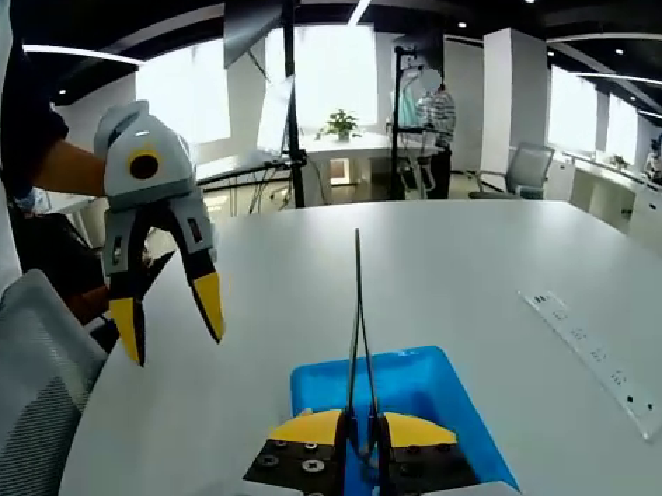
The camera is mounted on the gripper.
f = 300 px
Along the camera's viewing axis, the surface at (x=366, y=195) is 120 inches out.
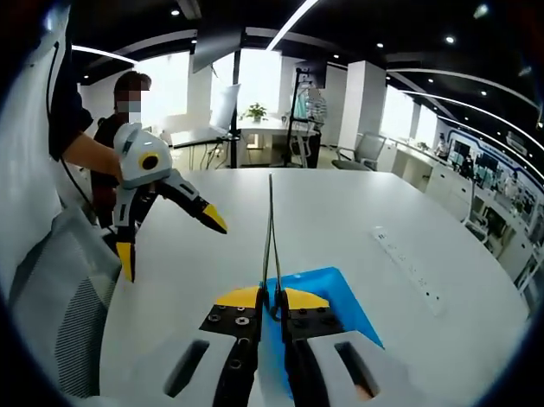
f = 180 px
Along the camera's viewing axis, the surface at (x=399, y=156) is 94 inches out.
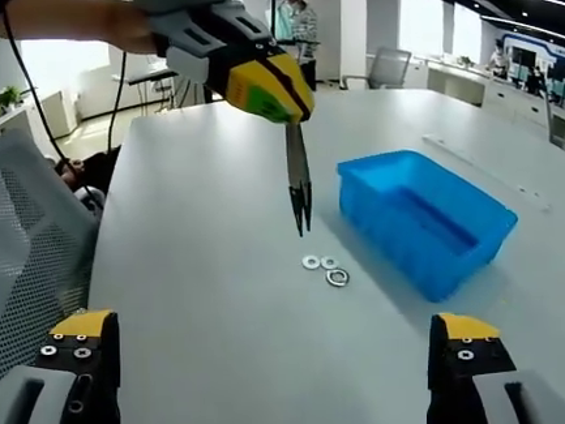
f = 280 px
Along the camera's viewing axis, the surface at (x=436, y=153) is 17 inches out.
